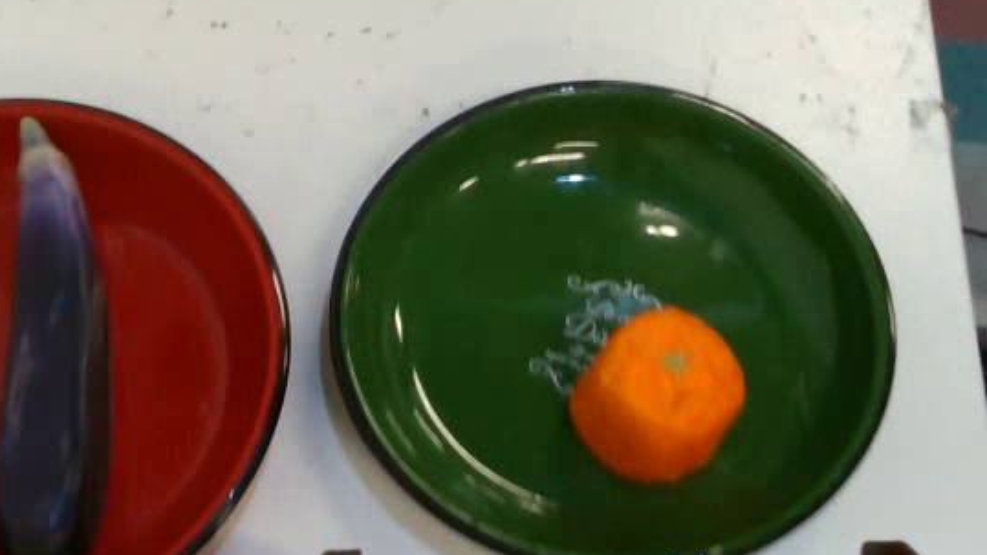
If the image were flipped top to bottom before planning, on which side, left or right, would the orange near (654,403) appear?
Right.
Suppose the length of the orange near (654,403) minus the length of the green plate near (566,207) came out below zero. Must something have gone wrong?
No.
